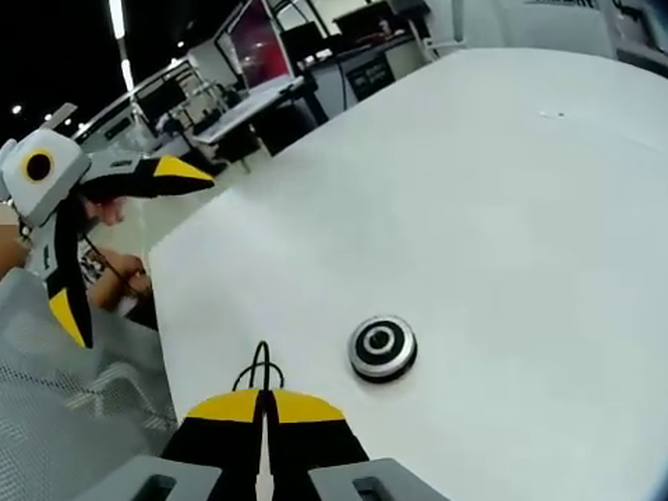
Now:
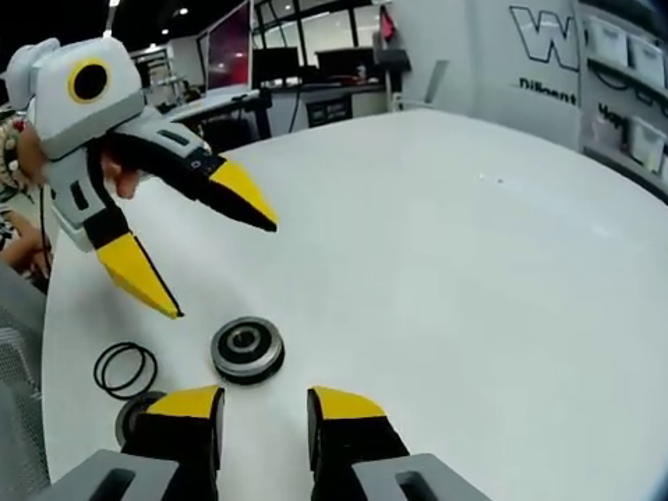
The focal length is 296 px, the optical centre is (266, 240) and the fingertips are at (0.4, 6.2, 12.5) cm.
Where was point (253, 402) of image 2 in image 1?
[392, 398]
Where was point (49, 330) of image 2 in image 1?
[167, 346]
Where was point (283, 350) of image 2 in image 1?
[416, 346]
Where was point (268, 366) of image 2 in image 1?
[404, 363]
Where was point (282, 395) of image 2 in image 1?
[420, 388]
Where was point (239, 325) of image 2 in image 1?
[372, 326]
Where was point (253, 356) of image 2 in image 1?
[389, 356]
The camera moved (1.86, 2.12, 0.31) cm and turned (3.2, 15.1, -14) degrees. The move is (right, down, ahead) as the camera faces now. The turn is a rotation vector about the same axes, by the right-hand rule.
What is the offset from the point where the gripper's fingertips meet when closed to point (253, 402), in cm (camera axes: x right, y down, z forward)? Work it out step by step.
Same point in image 1: (392, 398)
Lens distortion: too large to triangulate
Depth by eye ≈ 14.7 cm
Right of the camera ≈ -0.7 cm
Down from the camera ≈ 9.0 cm
From the fingertips = (right, down, depth) - fingertips = (-0.7, 9.0, 14.7) - (0.4, 6.2, 12.5) = (-1.1, 2.8, 2.2) cm
Between the fingers? no
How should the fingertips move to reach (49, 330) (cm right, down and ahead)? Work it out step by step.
Same point in image 1: (167, 346)
Lens distortion: too large to triangulate
Depth by eye ≈ 21.5 cm
Right of the camera ≈ -20.5 cm
Down from the camera ≈ 8.5 cm
From the fingertips = (right, down, depth) - fingertips = (-20.5, 8.5, 21.5) - (0.4, 6.2, 12.5) = (-20.9, 2.3, 9.0) cm
Between the fingers? no
